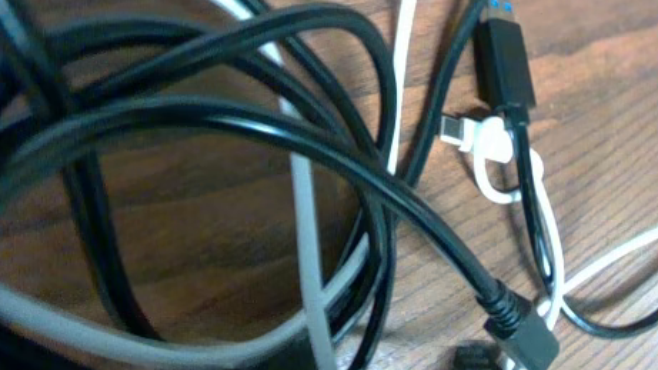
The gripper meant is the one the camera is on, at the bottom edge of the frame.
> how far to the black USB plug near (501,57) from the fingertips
9.6 cm
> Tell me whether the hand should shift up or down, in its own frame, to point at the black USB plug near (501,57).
up
